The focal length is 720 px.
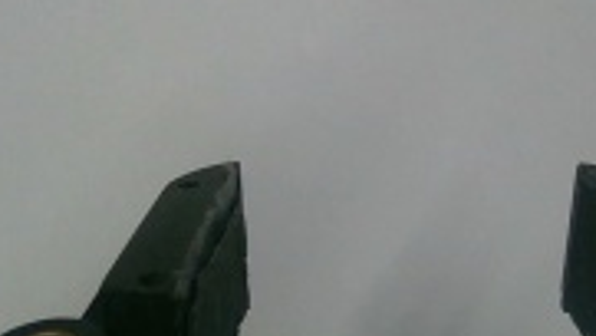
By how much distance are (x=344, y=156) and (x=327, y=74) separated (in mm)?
30

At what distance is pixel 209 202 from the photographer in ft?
0.302

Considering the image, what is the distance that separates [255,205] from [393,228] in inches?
1.45

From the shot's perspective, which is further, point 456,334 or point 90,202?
point 90,202

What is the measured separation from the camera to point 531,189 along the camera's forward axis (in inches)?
7.51

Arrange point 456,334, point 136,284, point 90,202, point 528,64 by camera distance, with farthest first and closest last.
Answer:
point 528,64 → point 90,202 → point 456,334 → point 136,284

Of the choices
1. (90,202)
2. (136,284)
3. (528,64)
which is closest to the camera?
(136,284)

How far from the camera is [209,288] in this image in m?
0.081

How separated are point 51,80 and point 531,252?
0.472 ft

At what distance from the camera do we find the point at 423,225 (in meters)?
0.185

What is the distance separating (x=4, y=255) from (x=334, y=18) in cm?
11.7

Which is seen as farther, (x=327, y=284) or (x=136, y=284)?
(x=327, y=284)

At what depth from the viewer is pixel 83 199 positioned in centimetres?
19.2

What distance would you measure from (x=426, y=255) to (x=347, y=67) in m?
0.065

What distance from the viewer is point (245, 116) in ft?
0.675

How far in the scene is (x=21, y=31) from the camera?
0.737 feet

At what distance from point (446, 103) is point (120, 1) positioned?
0.354ft

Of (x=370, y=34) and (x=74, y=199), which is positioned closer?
(x=74, y=199)

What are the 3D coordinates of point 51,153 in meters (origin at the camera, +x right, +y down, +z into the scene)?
(-0.067, -0.004, 0.200)

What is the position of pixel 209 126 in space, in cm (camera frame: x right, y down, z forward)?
(-2.5, -1.2, 20.4)

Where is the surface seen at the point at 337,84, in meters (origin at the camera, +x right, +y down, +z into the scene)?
(0.012, -0.025, 0.212)

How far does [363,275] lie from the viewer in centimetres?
17.8

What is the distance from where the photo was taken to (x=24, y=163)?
19.8 centimetres
